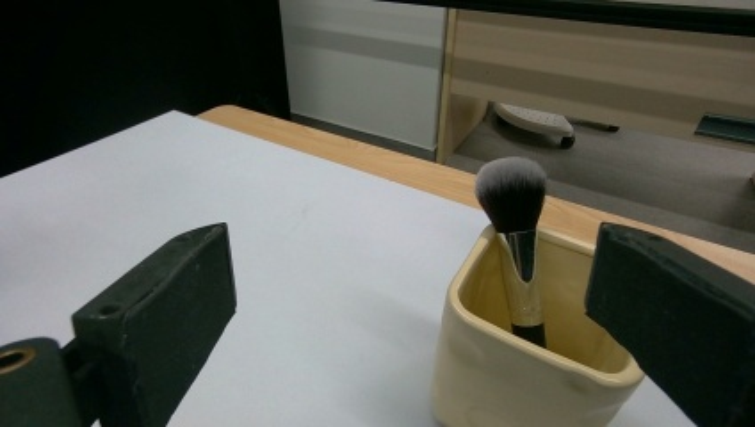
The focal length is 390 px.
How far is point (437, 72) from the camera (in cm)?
141.8
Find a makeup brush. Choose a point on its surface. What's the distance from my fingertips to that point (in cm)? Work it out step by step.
Where the fingertips would meet: pixel (407, 235), depth ≈ 11.2 cm
Makeup brush: pixel (510, 185), depth ≈ 18.8 cm
Forward = object depth − fingertip depth = 18.8 − 11.2 = 7.6 cm
Right of the fingertips ≈ 5.6 cm
Down from the fingertips ≈ -2.0 cm
Distance = √(forward² + right² + down²) = √(7.6² + 5.6² + (-2.0)²) = 9.6 cm
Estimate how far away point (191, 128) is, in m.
0.56
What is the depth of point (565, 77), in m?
1.21
